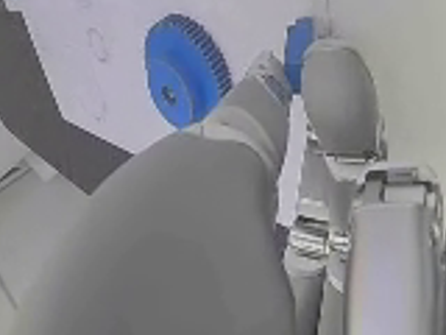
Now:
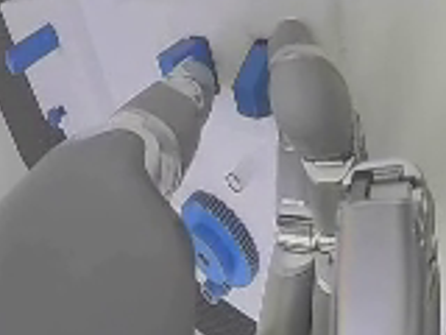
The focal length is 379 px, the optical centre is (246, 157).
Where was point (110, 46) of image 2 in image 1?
out of view
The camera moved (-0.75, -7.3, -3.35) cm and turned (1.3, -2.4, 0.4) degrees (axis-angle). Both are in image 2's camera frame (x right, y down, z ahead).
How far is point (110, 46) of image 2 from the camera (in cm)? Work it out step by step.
In image 1: out of view, so can't triangulate
Depth by eye ≈ 21.3 cm
